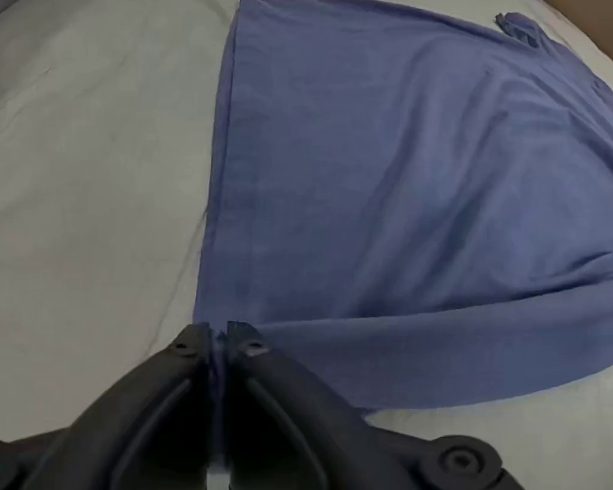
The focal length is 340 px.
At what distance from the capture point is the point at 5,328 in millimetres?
122

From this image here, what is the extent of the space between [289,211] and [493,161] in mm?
166

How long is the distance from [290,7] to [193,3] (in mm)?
122

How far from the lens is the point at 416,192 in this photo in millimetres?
213

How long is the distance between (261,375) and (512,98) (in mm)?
357

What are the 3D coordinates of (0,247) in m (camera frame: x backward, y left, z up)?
(-0.141, 0.170, -0.009)

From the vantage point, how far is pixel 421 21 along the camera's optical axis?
1.184 ft

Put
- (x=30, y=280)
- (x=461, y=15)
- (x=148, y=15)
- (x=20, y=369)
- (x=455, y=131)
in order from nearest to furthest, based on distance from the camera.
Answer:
1. (x=20, y=369)
2. (x=30, y=280)
3. (x=455, y=131)
4. (x=148, y=15)
5. (x=461, y=15)

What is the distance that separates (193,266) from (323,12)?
1.103 ft

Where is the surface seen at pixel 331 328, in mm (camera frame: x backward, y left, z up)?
(-160, -13, -39)

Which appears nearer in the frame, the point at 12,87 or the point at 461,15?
the point at 12,87

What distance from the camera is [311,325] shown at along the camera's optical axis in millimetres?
161

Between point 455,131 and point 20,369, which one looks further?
point 455,131

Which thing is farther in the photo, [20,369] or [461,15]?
[461,15]

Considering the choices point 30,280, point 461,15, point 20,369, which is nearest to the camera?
point 20,369

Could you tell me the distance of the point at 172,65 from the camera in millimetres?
248

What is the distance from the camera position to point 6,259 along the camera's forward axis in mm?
139

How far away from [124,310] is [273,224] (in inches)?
3.55

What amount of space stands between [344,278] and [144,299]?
0.101 m

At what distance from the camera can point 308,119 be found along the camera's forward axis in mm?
232

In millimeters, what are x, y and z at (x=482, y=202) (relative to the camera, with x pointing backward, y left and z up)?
(-217, -121, 24)

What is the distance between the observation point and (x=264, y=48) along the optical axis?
10.94 inches

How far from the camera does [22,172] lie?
0.168m
